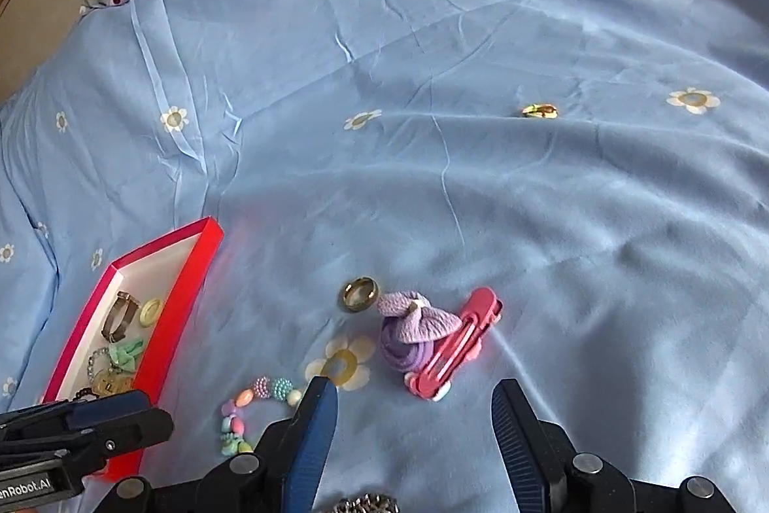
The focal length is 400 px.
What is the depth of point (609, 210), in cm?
19.9
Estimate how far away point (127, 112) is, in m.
0.500
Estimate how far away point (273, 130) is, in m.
0.495
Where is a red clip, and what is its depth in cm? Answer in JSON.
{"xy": [484, 307], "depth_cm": 18.6}
